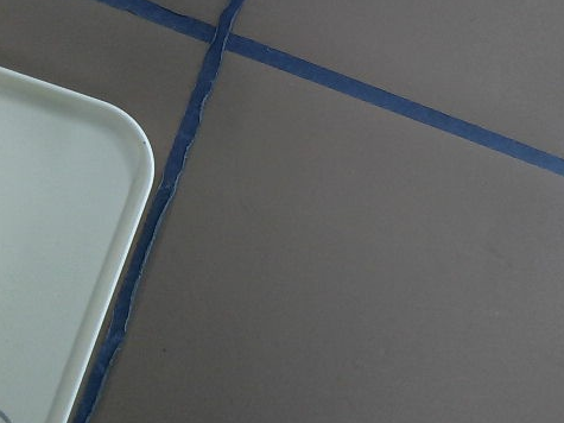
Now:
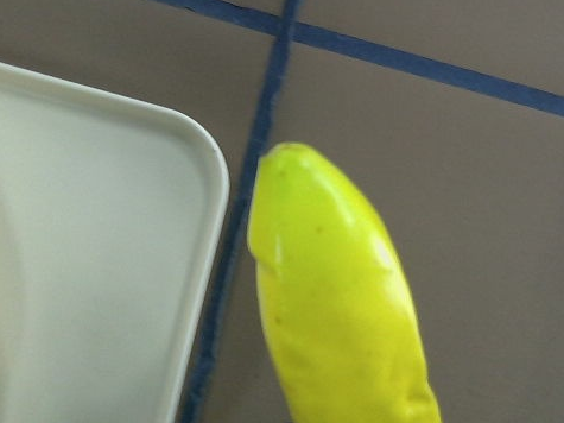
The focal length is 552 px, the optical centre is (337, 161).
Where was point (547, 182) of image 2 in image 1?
[380, 170]
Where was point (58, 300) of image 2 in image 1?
out of view
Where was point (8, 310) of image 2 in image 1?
out of view
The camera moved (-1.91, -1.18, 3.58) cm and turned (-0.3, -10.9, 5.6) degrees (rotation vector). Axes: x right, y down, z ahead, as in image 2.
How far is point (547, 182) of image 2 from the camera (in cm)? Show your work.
Same point in image 1: (380, 170)
Lens distortion: small
Corrected for the turn = (380, 170) rotated by (0.3, 10.9, -5.6) degrees = (489, 158)
Disparity in x = 489 − 547 = -58 px
Pixels from centre = 489 − 337 = 152 px
Depth = (focal length × move right − pixels from centre × move ahead) ÷ disparity = (552 × (-1.91) − 152 × 3.58) ÷ (-58) = (-1054.32 − 544.16) ÷ (-58) = -1598.48 ÷ (-58) = 27.6 cm
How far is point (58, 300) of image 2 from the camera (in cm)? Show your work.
Same point in image 1: out of view, so can't triangulate
Depth ≈ 25.8 cm
